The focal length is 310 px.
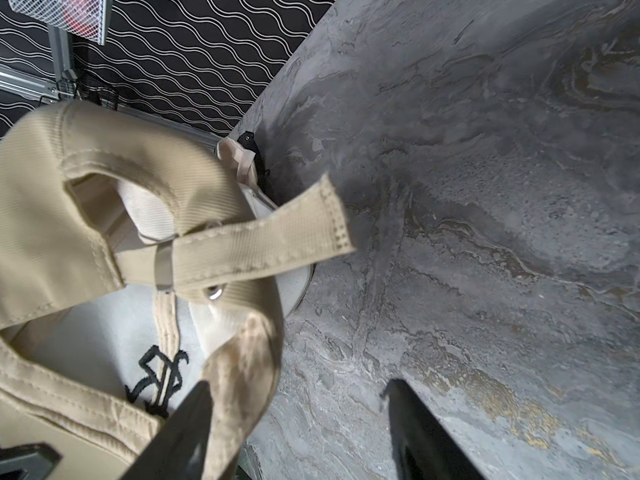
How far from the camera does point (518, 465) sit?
0.746 ft

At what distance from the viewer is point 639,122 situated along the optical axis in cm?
19.4

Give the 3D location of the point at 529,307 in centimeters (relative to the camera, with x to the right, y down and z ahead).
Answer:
(14.7, 4.4, 23.1)

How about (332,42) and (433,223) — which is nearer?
(433,223)

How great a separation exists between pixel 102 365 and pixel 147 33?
637 mm

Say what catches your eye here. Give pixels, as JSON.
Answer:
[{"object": "strap", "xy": [257, 244]}]

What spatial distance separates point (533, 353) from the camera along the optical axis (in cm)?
22.6

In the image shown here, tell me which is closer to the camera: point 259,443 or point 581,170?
point 581,170

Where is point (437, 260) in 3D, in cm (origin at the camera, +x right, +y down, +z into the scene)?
(10.6, 1.7, 29.2)

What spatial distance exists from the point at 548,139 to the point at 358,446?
0.321 meters

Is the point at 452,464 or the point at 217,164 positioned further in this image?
the point at 217,164

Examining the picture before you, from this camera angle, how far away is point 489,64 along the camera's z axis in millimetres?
272

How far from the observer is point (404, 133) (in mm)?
340

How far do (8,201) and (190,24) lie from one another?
0.569 metres

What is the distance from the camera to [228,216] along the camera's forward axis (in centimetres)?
14.5

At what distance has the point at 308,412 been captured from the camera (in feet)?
1.374

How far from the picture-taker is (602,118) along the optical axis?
0.208 meters

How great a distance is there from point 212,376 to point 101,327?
0.338 feet
